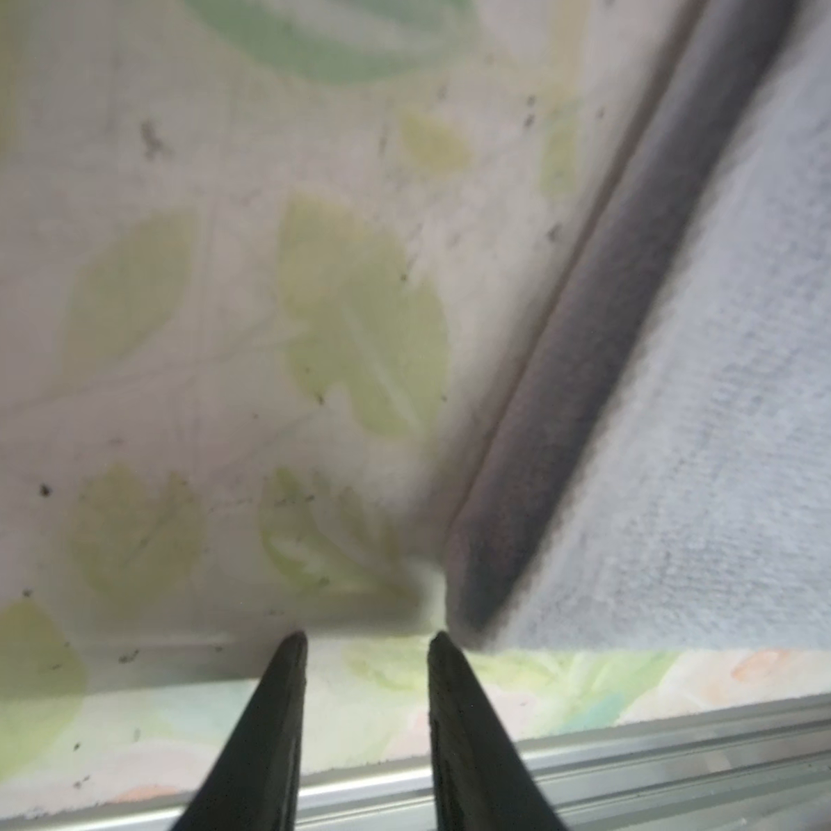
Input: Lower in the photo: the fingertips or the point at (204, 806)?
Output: The point at (204, 806)
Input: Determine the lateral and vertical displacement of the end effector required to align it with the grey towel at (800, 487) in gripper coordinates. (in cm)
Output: Right by 8.6 cm, then up by 3.2 cm
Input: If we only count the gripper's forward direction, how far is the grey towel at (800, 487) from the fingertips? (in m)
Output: 0.012 m
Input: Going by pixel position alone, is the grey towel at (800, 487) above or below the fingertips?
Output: Above
